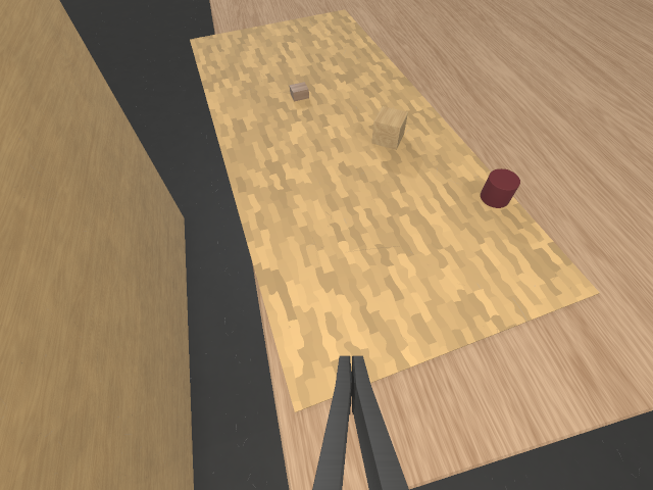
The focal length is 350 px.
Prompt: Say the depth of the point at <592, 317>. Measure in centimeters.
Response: approximately 33.1 centimeters

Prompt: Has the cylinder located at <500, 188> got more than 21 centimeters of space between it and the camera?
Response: yes

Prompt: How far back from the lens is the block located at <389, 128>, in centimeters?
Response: approximately 44.6 centimeters

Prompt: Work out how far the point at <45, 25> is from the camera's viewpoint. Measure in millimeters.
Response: approximately 660 millimeters

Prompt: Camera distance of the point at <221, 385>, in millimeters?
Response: approximately 986 millimeters

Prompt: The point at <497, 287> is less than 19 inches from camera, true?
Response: yes

